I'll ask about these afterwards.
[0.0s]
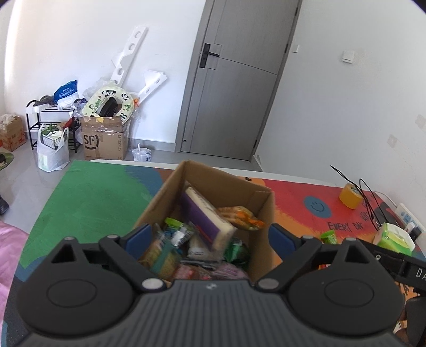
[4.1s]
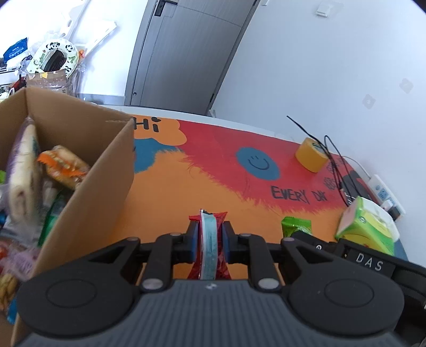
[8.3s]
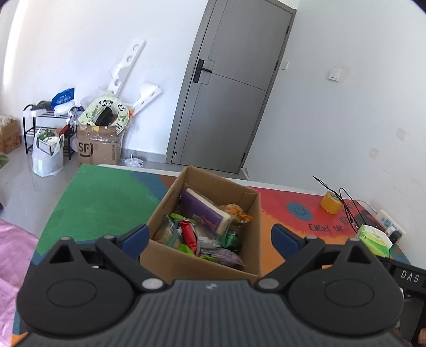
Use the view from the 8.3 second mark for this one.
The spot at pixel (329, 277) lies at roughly 56 millimeters from the camera.
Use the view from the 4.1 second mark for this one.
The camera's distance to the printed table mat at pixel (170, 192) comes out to 249 millimeters.
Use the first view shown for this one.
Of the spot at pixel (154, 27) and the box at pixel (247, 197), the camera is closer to the box at pixel (247, 197).
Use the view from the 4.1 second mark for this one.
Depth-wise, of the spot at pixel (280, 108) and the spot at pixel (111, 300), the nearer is the spot at pixel (111, 300).
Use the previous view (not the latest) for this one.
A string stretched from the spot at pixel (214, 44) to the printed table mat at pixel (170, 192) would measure 1722 millimeters.
